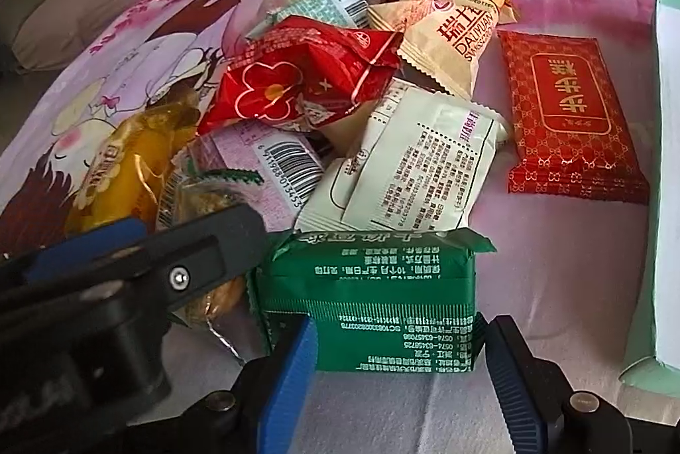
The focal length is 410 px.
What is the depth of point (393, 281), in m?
0.114
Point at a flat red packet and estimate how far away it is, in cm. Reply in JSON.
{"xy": [572, 119], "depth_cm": 16.3}
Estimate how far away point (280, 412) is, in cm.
7.9
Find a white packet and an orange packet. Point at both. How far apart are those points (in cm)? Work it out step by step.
White packet: at (423, 166), depth ≈ 14.6 cm
Orange packet: at (124, 172), depth ≈ 16.3 cm
Offset across the image ≈ 14.0 cm
Depth offset = 16.3 - 14.6 = 1.7 cm
Straight-line distance = √(offset across the image² + depth offset²) = √(14.0² + 1.7²) = 14.1 cm
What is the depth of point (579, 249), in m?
0.143
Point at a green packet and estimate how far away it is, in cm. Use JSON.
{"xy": [373, 302], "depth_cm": 11.6}
